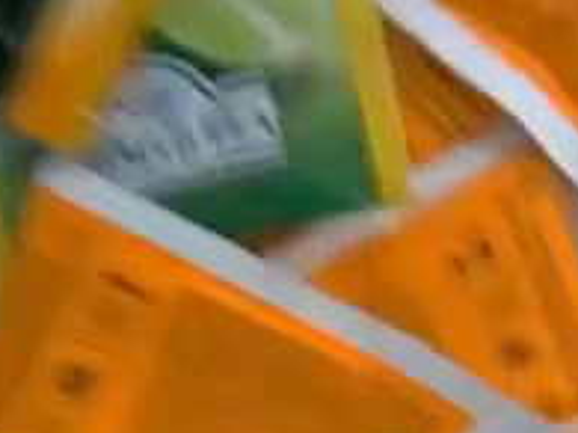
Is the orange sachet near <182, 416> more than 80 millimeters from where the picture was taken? Yes.
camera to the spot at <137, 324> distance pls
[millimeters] 148 millimeters.
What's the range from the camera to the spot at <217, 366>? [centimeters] 15.2 centimeters.
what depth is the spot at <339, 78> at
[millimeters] 144 millimeters.
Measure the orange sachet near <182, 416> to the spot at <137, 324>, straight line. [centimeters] 1.7 centimeters.
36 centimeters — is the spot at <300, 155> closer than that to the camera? Yes.
